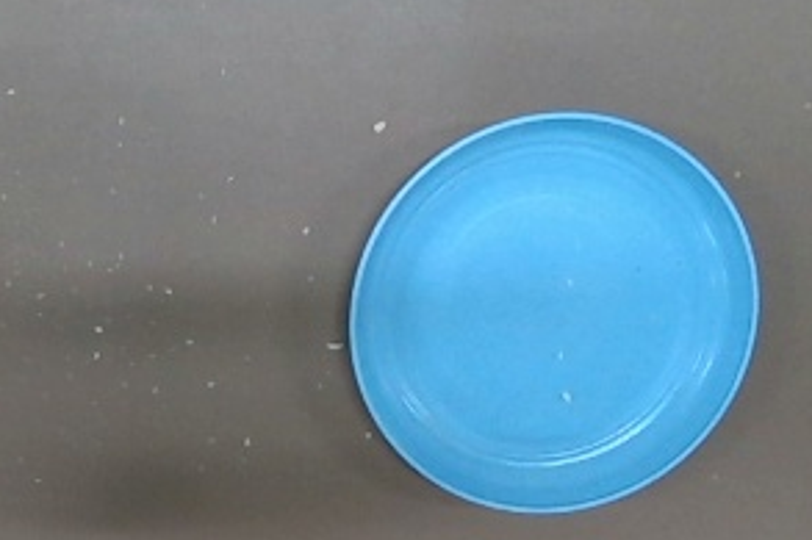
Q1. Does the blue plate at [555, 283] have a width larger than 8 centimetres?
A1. Yes.

